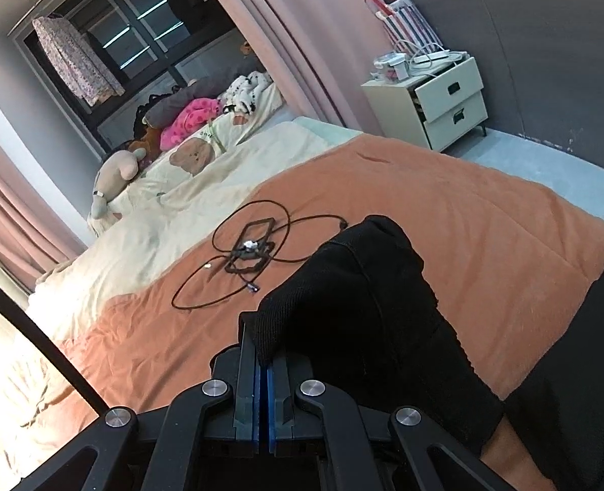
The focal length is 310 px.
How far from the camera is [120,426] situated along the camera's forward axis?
58mm

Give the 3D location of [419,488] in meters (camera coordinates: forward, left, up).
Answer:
(0.047, -0.026, -0.049)

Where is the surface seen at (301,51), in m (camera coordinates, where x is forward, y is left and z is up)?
(1.148, -0.019, 0.803)

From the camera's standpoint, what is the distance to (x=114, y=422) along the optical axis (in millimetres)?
59

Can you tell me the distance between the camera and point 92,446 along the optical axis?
0.163 ft

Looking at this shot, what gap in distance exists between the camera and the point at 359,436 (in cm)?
6.3

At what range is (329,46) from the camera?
1160 millimetres

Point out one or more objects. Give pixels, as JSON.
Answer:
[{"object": "black pants", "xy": [367, 310]}, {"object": "white nightstand", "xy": [443, 102]}, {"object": "blanket", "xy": [493, 229]}]

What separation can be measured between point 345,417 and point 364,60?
4.764ft

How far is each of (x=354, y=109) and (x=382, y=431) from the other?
4.607ft

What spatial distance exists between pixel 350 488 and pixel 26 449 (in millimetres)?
1099

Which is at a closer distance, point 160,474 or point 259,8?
point 160,474

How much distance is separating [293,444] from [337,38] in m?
1.44

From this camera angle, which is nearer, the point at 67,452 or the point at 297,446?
the point at 67,452

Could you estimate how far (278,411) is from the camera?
7.4cm

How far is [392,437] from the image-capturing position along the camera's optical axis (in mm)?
66

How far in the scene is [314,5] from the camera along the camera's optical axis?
1.06 meters

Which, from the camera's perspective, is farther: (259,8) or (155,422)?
(259,8)
